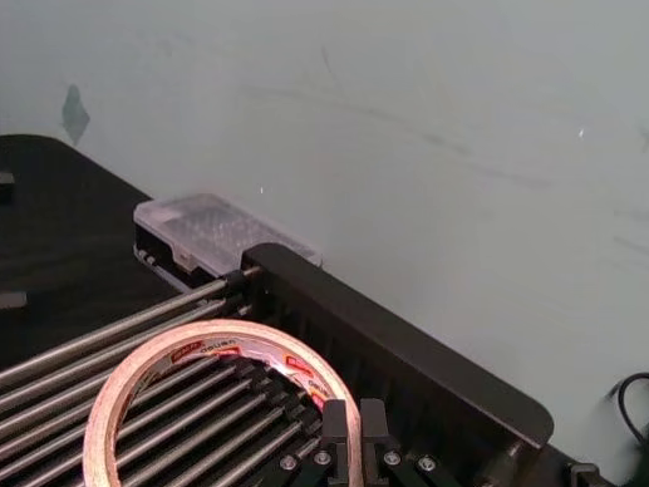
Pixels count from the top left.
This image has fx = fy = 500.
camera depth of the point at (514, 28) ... 29.0cm
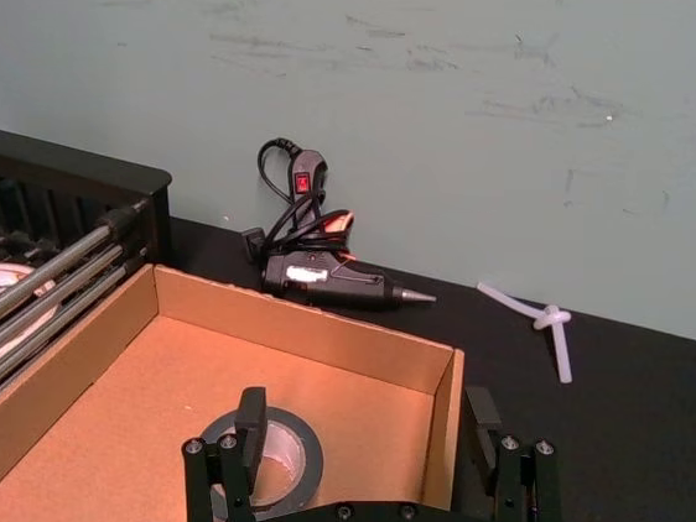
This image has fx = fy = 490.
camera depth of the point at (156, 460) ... 24.2cm
